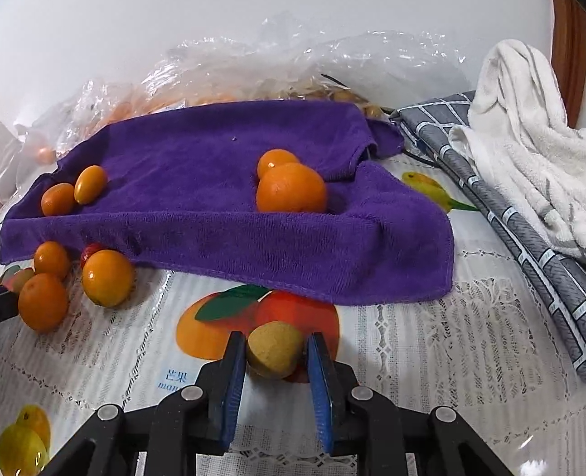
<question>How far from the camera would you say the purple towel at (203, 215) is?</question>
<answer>13.8 cm.</answer>
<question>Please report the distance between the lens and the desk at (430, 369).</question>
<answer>11.1 cm.</answer>
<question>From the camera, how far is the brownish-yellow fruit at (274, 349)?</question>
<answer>10.1 cm.</answer>
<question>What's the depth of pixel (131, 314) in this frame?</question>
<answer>13.7 cm.</answer>
